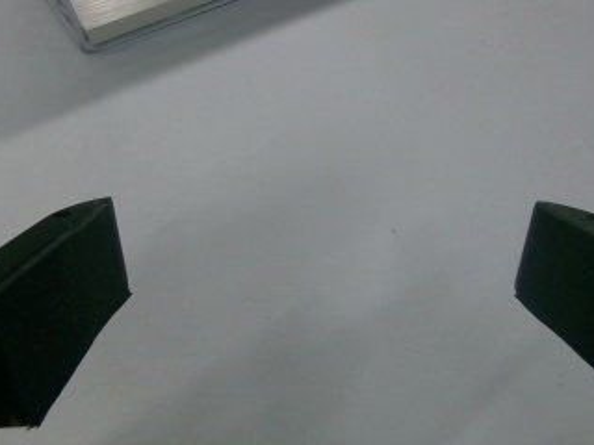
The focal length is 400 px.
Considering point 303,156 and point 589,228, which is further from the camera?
point 303,156

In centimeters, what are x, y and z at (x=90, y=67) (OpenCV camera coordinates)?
(-12.0, -9.0, 23.2)

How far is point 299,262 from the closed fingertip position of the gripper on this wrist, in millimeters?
46

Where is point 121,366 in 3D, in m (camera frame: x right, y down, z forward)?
(-0.058, 0.048, 0.133)

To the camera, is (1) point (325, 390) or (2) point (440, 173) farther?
(2) point (440, 173)

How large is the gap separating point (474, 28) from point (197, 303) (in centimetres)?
22.9

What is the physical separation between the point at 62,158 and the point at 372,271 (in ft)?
0.502

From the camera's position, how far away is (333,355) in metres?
0.134

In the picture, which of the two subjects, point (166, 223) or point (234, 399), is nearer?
point (234, 399)

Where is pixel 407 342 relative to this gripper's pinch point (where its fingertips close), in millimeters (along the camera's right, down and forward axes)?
(28, 38, 25)

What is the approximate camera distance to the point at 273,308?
14.4cm

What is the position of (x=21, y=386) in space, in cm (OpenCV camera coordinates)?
(-4.2, 2.5, 6.1)

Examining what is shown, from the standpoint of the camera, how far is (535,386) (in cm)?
12.7

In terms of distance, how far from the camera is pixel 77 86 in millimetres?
222

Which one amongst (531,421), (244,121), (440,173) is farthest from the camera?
(244,121)

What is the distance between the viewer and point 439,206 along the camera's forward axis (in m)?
0.168

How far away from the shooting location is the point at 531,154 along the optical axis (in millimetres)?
184

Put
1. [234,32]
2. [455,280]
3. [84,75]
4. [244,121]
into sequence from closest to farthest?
[455,280] < [244,121] < [84,75] < [234,32]

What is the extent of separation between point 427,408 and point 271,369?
1.97 inches

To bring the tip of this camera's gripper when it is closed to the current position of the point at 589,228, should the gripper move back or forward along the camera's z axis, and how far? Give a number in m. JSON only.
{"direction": "back", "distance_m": 0.036}

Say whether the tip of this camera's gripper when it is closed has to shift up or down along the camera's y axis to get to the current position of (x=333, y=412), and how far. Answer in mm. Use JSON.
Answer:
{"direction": "down", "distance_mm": 57}

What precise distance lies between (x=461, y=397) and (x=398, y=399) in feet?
0.065

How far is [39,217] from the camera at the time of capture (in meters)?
0.170

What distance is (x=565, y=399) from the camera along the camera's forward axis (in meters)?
0.125

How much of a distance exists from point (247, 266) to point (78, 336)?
0.083 meters

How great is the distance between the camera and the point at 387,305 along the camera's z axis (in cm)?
14.4

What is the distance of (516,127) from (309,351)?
0.487 ft
